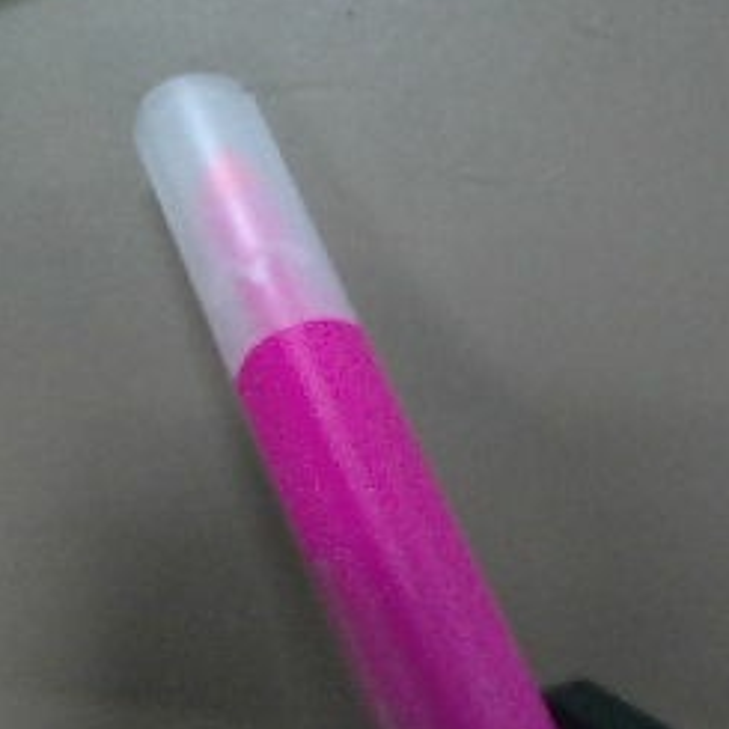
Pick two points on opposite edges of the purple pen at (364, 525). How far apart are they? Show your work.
Physical span ≈ 1.5 cm
Edge pixels: (305, 552), (439, 493)
Span in pixels = sqrt((439 - 305)^2 + (552 - 493)^2) = 146 px
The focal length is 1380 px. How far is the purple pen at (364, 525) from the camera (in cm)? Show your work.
Depth = focal length * physical span / span in pixels = 1380 * 1.5 / 146 = 14.2 cm
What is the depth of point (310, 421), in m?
0.146
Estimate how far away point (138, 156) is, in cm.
17.6
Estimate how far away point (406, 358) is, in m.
0.168
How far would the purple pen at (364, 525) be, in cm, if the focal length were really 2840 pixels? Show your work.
Depth = focal length * physical span / span in pixels = 2840 * 1.5 / 146 = 29.2 cm
